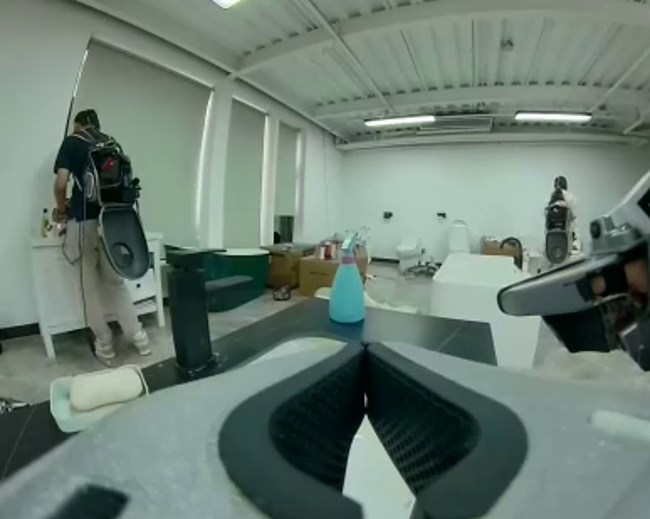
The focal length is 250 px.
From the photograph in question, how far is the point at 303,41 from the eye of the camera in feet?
6.86

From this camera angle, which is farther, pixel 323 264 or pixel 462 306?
pixel 323 264

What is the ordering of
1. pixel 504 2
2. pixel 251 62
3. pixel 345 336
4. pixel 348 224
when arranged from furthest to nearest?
1. pixel 348 224
2. pixel 251 62
3. pixel 504 2
4. pixel 345 336

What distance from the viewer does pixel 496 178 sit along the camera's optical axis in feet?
12.89

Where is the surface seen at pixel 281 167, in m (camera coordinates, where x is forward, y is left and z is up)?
(4.109, 0.767, 1.541)

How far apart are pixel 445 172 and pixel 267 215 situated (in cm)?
340.8

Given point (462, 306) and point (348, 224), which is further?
point (348, 224)

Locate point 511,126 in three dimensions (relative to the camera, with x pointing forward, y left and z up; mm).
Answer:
(3534, -3456, 2424)

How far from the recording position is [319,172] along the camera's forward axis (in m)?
4.78

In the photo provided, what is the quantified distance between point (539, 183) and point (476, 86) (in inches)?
92.51

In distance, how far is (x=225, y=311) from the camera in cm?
262.3

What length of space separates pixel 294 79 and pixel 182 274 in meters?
3.79

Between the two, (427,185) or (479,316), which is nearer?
(479,316)

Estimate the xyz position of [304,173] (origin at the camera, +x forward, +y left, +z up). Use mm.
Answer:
(4439, 391, 1542)

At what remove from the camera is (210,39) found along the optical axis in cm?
215.8

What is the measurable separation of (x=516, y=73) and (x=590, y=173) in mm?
2798

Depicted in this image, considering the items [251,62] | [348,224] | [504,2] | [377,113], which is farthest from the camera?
[348,224]

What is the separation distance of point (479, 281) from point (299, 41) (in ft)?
9.50

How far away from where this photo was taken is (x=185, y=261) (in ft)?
1.18

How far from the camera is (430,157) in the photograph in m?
4.42

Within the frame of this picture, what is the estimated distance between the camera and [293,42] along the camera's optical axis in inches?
84.82

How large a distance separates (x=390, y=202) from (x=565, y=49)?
3917 mm

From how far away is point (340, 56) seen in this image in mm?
2478
